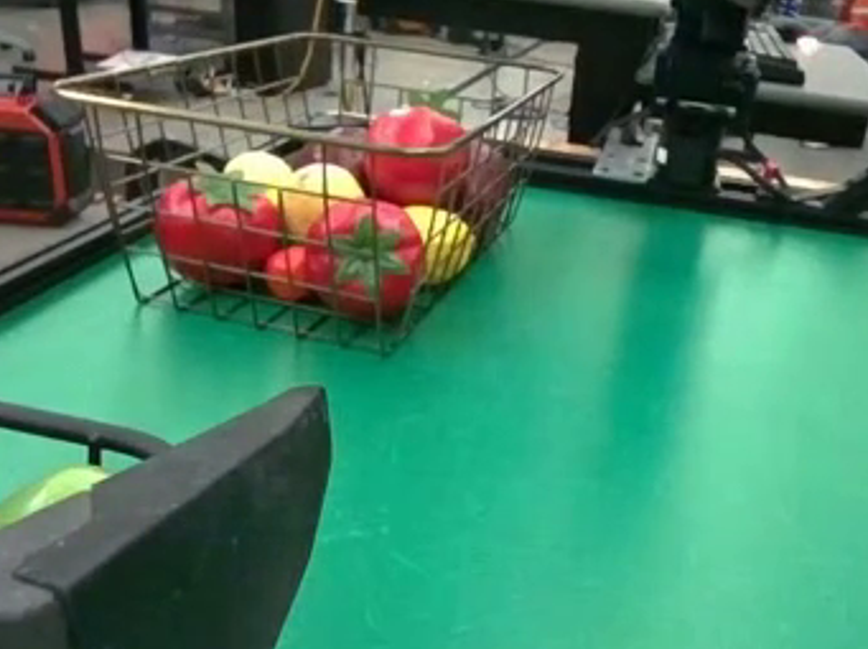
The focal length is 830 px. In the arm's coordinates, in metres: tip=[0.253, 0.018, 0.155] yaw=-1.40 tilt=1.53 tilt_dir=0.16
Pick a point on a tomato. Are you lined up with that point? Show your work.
Tomato: at (215, 215)
Going straight down, the gripper lands: below the picture
Error right in the picture ≈ -0.195 m
Error up in the picture ≈ 0.355 m
Picture right, in the arm's axes = (cos(yaw), sin(yaw)) = (cos(-1.40), sin(-1.40)) = (0.170, -0.985)
Picture up, in the arm's axes = (-sin(yaw), cos(yaw)) = (0.985, 0.170)
Move = error right · picture right + error up · picture up = -0.195 · (0.170, -0.985) + 0.355 · (0.985, 0.170) = (0.317, 0.252) m
New position = tip + move = (0.253, 0.018) + (0.317, 0.252) = (0.570, 0.270) m
Distance to move = √(0.317² + 0.252²) = 0.405 m
Lined up (within 0.02 m)? 0.405 ≥ 0.02, so no
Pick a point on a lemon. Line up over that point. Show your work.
Lemon: at (446, 235)
Going straight down, the gripper lands: below the picture
Error right in the picture ≈ -0.067 m
Error up in the picture ≈ 0.396 m
Picture right, in the arm's axes = (cos(yaw), sin(yaw)) = (cos(-1.40), sin(-1.40)) = (0.170, -0.985)
Picture up, in the arm's axes = (-sin(yaw), cos(yaw)) = (0.985, 0.170)
Move = error right · picture right + error up · picture up = -0.067 · (0.170, -0.985) + 0.396 · (0.985, 0.170) = (0.379, 0.133) m
New position = tip + move = (0.253, 0.018) + (0.379, 0.133) = (0.632, 0.151) m
Distance to move = √(0.379² + 0.133²) = 0.402 m
Lined up already (within 0.02 m)? 0.402 ≥ 0.02, so no
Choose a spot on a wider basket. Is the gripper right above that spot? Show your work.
Wider basket: at (273, 253)
Going straight down, the gripper lands: below the picture
Error right in the picture ≈ -0.162 m
Error up in the picture ≈ 0.354 m
Picture right, in the arm's axes = (cos(yaw), sin(yaw)) = (cos(-1.40), sin(-1.40)) = (0.170, -0.985)
Picture up, in the arm's axes = (-sin(yaw), cos(yaw)) = (0.985, 0.170)
Move = error right · picture right + error up · picture up = -0.162 · (0.170, -0.985) + 0.354 · (0.985, 0.170) = (0.321, 0.220) m
New position = tip + move = (0.253, 0.018) + (0.321, 0.220) = (0.574, 0.238) m
Distance to move = √(0.321² + 0.220²) = 0.389 m
Lined up (within 0.02 m)? 0.389 ≥ 0.02, so no
